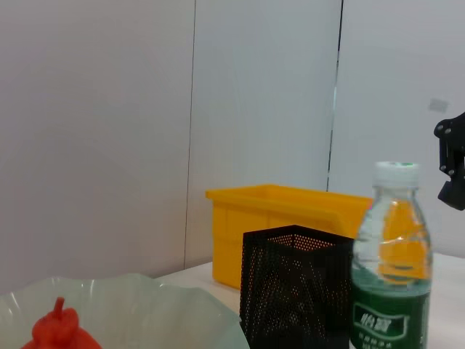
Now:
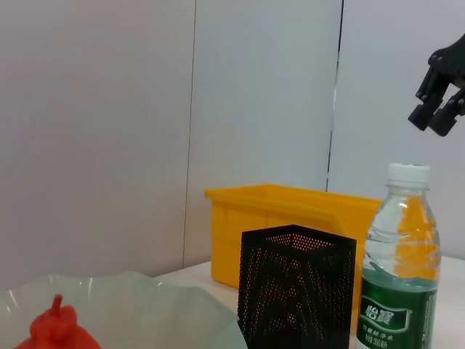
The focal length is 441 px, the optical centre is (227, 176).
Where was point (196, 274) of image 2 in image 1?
[198, 275]
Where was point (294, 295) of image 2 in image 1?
[296, 296]
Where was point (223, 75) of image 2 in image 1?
[223, 75]
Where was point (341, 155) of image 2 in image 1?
[342, 155]
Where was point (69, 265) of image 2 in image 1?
[70, 267]
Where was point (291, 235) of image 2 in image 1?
[293, 235]
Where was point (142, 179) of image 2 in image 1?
[143, 180]
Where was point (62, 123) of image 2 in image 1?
[62, 125]
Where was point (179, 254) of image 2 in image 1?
[181, 255]
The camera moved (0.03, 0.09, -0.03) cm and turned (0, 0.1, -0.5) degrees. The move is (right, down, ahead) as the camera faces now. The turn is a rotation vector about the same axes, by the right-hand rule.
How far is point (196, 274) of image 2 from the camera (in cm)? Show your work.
Match in image 1: (198, 275)
Lens distortion: small
Corrected for the turn = (198, 275) rotated by (0, -0.1, 0.5) degrees = (196, 275)
Parallax in y = 275 - 274 = 1 px, too small to triangulate
Depth ~ 59.3 cm
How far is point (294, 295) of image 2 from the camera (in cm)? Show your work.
Match in image 1: (296, 296)
Lens distortion: small
Corrected for the turn = (296, 296) rotated by (0, -0.1, 0.5) degrees = (294, 297)
Parallax in y = 297 - 295 = 2 px, too small to triangulate
Depth ~ 33.9 cm
